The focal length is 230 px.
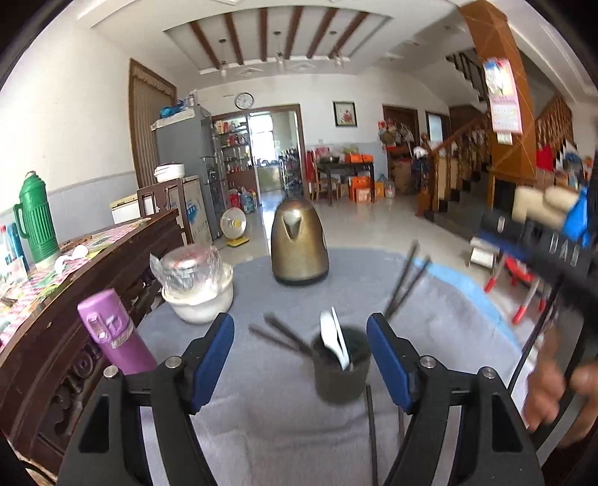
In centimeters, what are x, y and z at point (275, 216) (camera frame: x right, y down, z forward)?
(-5.7, -10.2, 57.0)

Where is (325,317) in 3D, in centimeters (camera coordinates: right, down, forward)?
(3.5, 7.9, 29.3)

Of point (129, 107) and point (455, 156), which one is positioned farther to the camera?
point (455, 156)

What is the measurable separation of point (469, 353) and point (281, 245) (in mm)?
489

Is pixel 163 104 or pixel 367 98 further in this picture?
pixel 367 98

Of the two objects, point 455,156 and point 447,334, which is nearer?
point 447,334

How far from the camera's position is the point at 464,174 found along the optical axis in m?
2.61

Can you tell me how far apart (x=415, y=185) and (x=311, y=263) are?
4.50m

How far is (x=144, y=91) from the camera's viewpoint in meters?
1.80

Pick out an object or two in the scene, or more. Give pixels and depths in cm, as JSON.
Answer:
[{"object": "grey-clothed table", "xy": [262, 393], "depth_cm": 31.6}]

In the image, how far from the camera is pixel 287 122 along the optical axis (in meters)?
4.18

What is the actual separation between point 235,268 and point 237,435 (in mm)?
548

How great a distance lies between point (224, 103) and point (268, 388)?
4884 mm

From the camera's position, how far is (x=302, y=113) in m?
3.95

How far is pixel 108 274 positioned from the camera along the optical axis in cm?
41.5

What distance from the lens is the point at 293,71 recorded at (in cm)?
338.6

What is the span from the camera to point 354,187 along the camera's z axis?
406.0 cm

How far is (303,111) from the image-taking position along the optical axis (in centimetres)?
393.0
